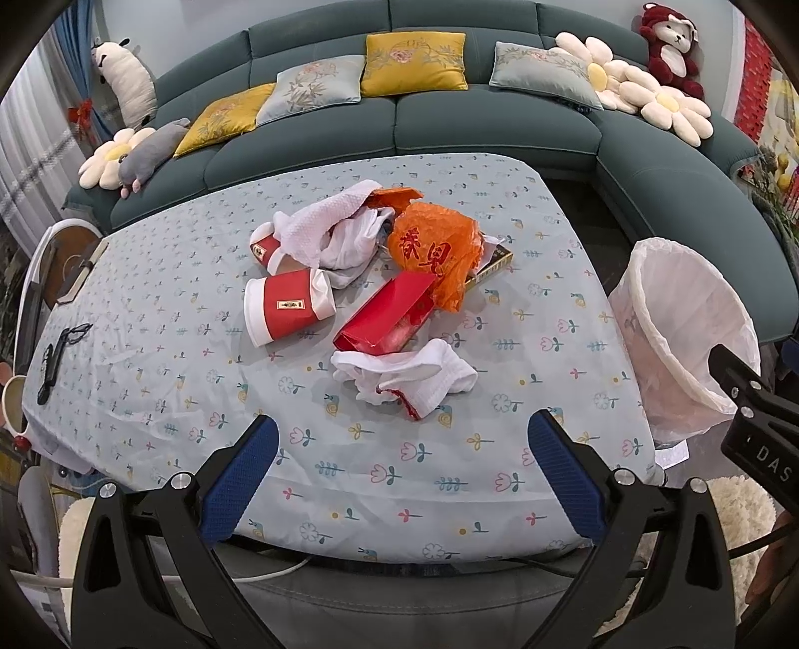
pos of the red-and-white paper cup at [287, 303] relative to cam, x right, y down, z forward, in centimeters
(-11.0, -2.1, 28.4)
